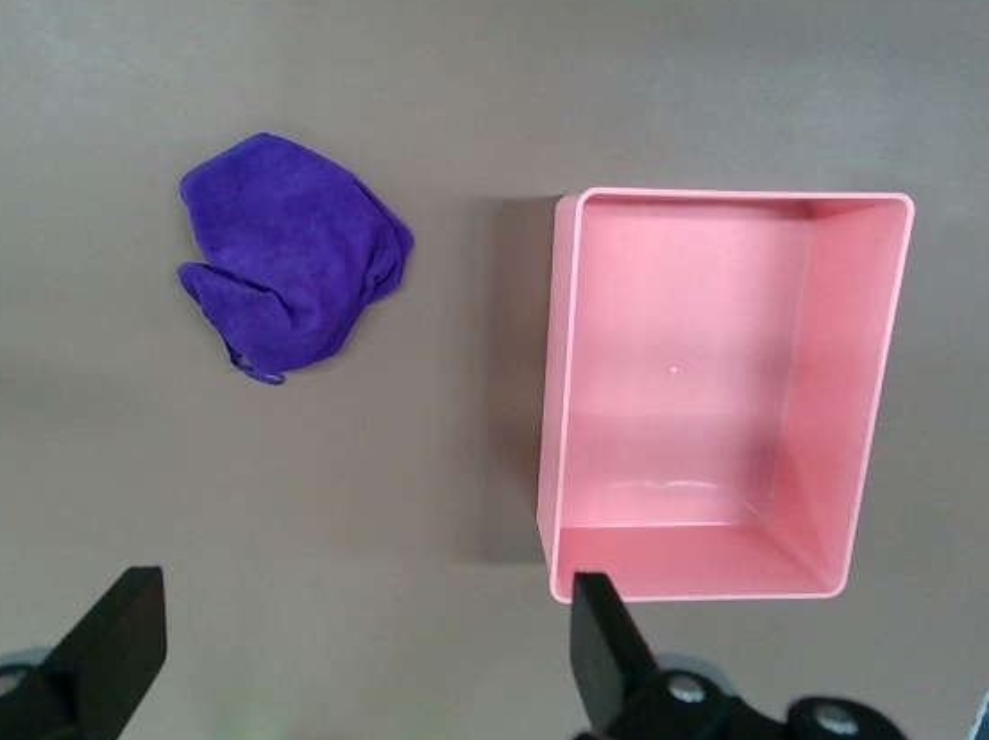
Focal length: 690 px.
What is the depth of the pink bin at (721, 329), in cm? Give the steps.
True size: about 33.2 cm
Opposite edges: (710, 597), (735, 194)
Size in the image = sqrt((735 - 710)^2 + (597 - 194)^2) = 404 px
Depth = focal length * true size / size in the image = 690 * 33.2 / 404 = 56.7 cm
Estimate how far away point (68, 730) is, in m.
0.091
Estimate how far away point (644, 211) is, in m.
0.577
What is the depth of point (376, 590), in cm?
65.0
